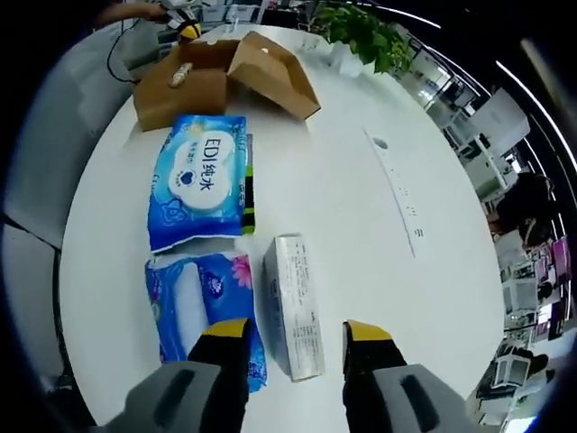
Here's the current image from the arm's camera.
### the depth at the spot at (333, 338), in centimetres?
That's 19.2 centimetres.

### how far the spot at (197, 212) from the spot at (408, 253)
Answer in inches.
approx 11.8 inches

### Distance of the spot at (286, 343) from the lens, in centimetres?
Roughly 12.4 centimetres from the viewpoint.

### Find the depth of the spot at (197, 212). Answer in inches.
The spot at (197, 212) sits about 6.7 inches away.

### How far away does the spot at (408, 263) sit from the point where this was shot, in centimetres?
Looks like 26.2 centimetres.

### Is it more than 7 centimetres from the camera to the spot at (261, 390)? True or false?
True.

